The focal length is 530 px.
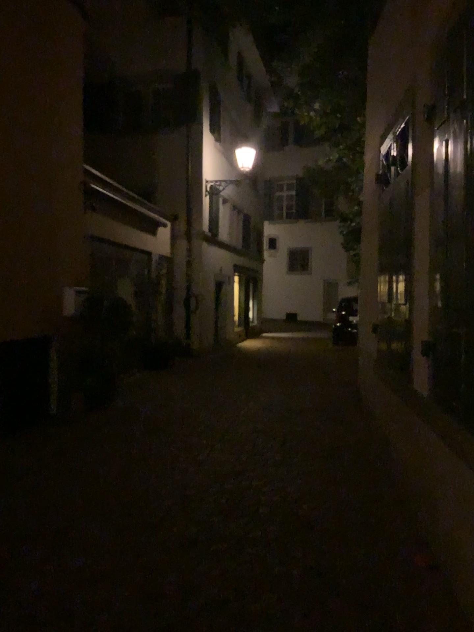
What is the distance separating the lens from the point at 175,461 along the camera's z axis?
475 cm

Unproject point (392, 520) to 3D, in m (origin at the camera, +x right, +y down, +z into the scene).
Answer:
(1.04, 1.41, 3.53)

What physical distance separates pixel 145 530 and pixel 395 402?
7.41ft

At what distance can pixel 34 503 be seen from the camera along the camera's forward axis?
3.74 m

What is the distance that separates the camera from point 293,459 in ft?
15.9

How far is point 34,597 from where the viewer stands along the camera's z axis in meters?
2.66

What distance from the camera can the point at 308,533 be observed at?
3.38 metres

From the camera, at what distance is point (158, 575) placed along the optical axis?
291 centimetres

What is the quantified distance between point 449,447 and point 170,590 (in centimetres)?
175

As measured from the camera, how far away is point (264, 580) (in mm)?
2850

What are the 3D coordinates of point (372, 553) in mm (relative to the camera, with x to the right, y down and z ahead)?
(803, 1433, 3115)

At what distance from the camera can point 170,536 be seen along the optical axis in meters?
3.35

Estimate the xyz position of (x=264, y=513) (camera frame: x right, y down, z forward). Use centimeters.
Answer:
(20, 142, 368)

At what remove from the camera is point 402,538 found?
329 centimetres
